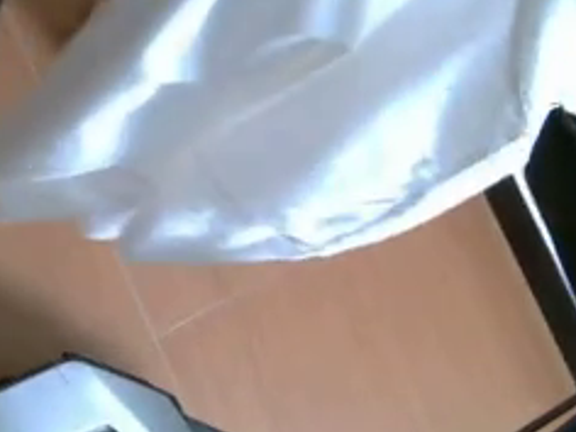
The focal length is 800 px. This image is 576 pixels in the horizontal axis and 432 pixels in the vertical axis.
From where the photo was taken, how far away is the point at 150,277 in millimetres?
1312

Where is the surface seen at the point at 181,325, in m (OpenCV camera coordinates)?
(-0.175, 0.177, 1.309)

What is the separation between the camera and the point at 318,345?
1423 mm

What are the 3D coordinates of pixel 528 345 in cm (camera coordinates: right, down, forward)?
(47.1, 25.2, 166.7)

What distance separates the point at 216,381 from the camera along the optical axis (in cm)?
131.2

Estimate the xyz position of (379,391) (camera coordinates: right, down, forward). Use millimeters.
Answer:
(158, 307, 1460)

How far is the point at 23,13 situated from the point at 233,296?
617 mm

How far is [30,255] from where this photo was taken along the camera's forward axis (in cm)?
121.1

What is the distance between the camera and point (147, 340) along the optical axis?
1.27 metres

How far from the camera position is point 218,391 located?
1310 mm

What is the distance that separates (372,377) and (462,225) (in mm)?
392

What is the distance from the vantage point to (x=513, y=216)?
5.522 ft

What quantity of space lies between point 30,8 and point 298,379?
2.624 ft

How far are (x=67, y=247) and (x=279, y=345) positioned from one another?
40.0 cm

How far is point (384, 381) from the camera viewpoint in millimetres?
1471

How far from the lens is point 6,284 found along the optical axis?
1.18 m
